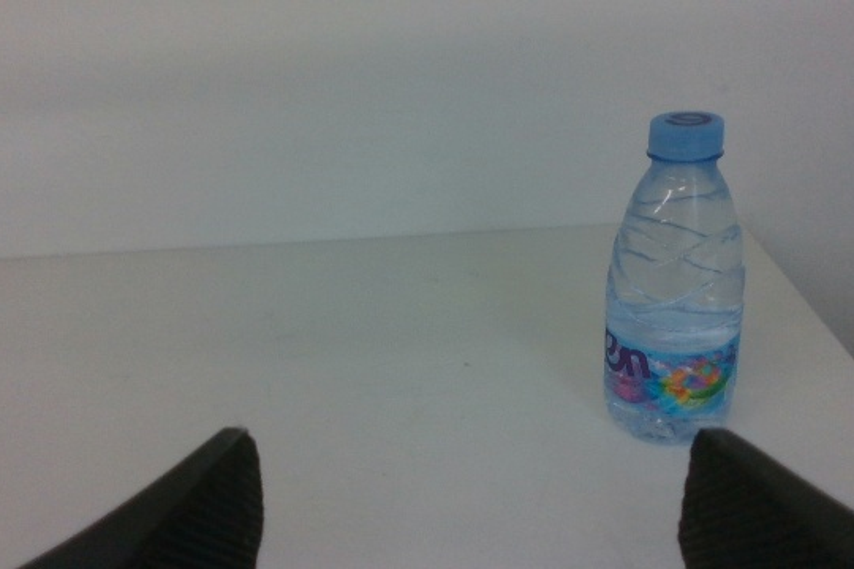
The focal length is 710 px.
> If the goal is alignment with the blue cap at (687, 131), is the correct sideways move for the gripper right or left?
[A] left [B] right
B
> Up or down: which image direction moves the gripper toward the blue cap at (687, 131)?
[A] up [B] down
A
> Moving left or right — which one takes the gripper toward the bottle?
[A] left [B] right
B
